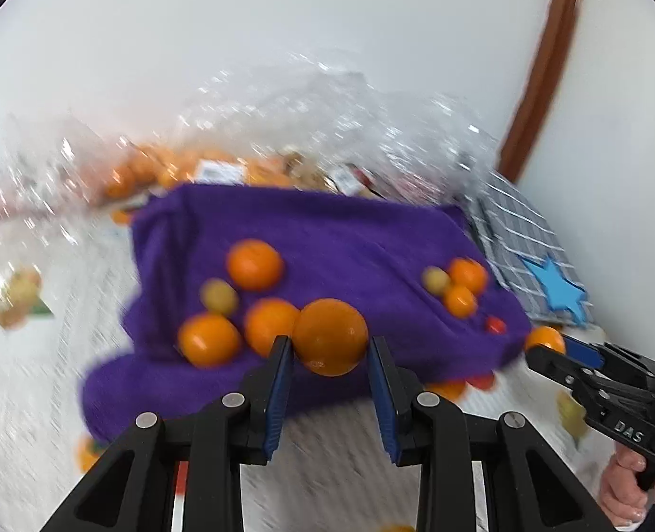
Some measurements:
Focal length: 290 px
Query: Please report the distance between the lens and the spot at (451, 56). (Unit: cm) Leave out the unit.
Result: 40.7
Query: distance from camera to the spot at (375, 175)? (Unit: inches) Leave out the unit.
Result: 14.6
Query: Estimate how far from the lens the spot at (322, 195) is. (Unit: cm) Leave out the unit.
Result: 31.2
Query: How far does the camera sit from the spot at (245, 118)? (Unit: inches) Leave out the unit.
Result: 13.2
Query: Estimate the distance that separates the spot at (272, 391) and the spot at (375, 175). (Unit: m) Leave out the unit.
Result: 0.339
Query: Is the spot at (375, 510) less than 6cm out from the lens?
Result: No.
